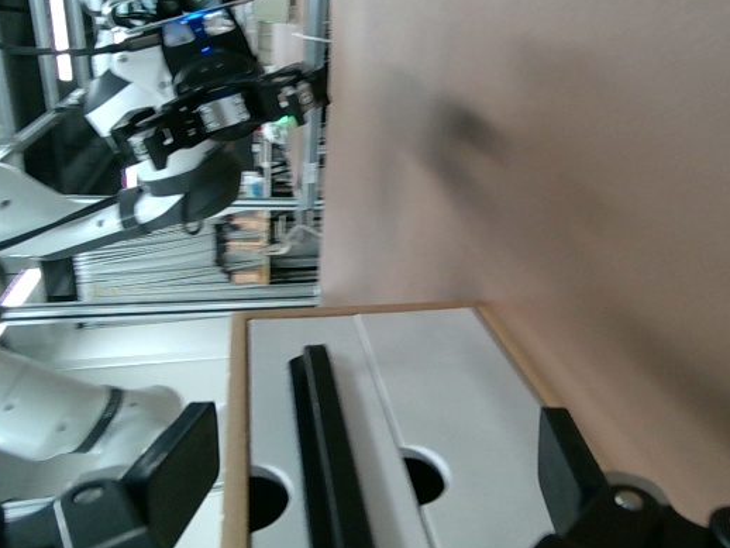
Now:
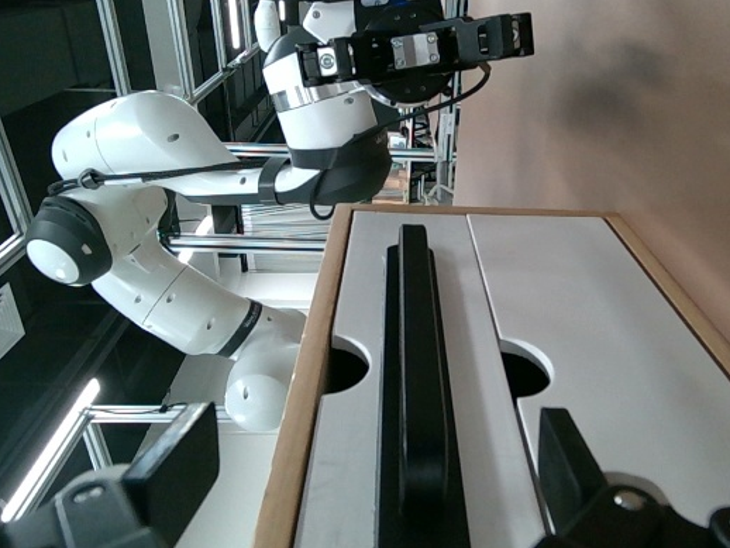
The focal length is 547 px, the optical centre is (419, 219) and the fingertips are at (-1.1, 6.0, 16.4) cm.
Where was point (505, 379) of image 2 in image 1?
[411, 487]
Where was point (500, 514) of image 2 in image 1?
out of view
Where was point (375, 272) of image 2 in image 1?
[281, 389]
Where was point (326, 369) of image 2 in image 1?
[248, 502]
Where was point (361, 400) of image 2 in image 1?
[289, 534]
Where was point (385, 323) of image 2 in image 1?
[299, 445]
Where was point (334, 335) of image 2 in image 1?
[252, 465]
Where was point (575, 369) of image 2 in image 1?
[467, 470]
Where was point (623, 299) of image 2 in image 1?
[498, 393]
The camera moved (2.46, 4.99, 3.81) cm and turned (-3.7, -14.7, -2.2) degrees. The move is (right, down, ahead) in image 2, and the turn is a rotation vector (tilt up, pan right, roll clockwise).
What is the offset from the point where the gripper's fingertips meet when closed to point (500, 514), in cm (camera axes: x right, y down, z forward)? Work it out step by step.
Same point in image 1: out of view, so can't triangulate
Depth: about 18.0 cm
Right of the camera = (x - centre x) * depth / focal length = (500 - 419) * 18.0 / 547 = 2.7 cm
Down from the camera = (y - centre y) * depth / focal length = (514 - 219) * 18.0 / 547 = 9.7 cm
From the fingertips = (right, down, depth) - fingertips = (2.7, 9.7, 18.0) - (-1.1, 6.0, 16.4) = (3.8, 3.7, 1.6) cm
Would the fingertips close on that exact spot? no
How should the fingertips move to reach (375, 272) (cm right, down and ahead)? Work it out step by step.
Same point in image 1: (281, 389)
Lens distortion: small
Without the rotation = (281, 389) rotated by (3.7, 14.7, 2.2) degrees = (420, 344)
Disparity in y = 344 - 272 = 72 px
Pixels from centre = 344 - 219 = 125 px
Depth = (focal length * move down - pixels from centre * move ahead) / disparity = (547 * 4.99 - 125 * 3.81) / 72 = (2729.53 - 476.25) / 72 = 2253.28 / 72 = 31.3 cm
Right of the camera = (x - centre x) * depth / focal length = (375 - 419) * 31.3 / 547 = -2.5 cm
Down from the camera = (y - centre y) * depth / focal length = (272 - 219) * 31.3 / 547 = 3.0 cm
From the fingertips = (right, down, depth) - fingertips = (-2.5, 3.0, 31.3) - (-1.1, 6.0, 16.4) = (-1.4, -3.0, 14.9) cm
Would the fingertips close on that exact spot? no
